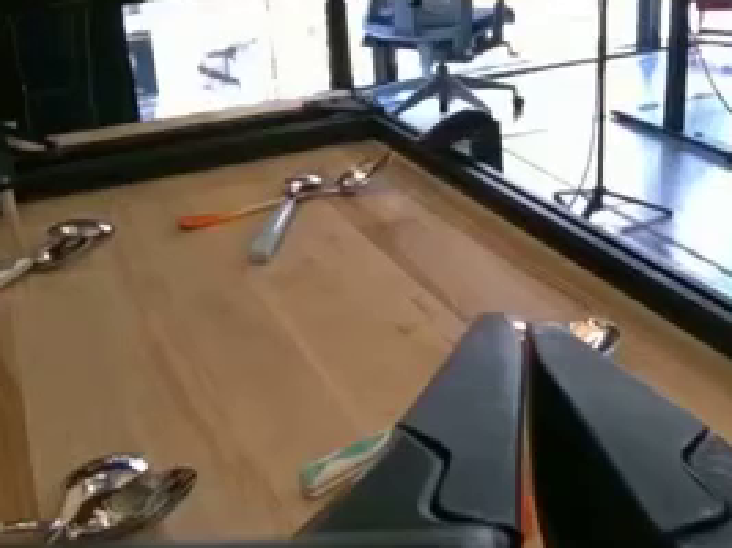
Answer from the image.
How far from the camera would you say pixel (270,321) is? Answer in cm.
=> 51.4 cm
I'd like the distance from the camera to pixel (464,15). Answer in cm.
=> 349.4 cm
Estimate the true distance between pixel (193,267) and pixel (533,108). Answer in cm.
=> 345.9 cm
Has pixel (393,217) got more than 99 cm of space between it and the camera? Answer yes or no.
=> no
